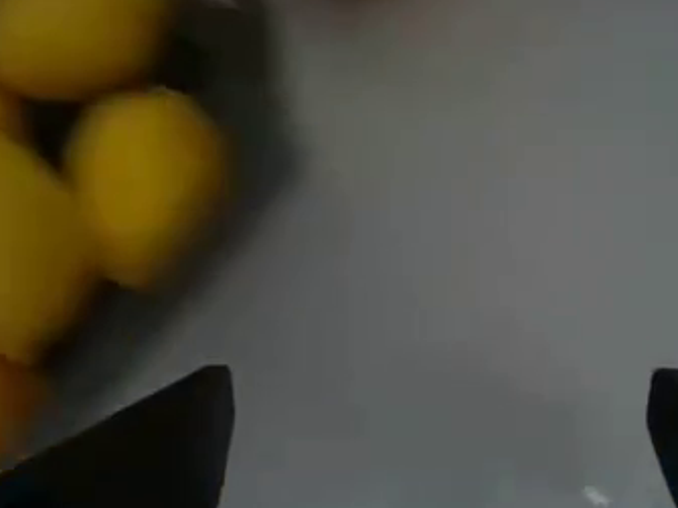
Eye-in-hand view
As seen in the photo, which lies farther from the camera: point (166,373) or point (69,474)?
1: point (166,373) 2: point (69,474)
1
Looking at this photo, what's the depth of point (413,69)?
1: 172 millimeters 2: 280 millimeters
2
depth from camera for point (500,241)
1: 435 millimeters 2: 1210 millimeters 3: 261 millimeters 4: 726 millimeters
3
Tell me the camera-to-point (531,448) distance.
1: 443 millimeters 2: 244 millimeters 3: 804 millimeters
2
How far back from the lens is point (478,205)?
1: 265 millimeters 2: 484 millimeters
1
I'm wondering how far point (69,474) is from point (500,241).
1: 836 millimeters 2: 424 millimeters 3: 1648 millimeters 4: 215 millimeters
4
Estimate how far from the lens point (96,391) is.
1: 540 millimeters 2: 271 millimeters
2
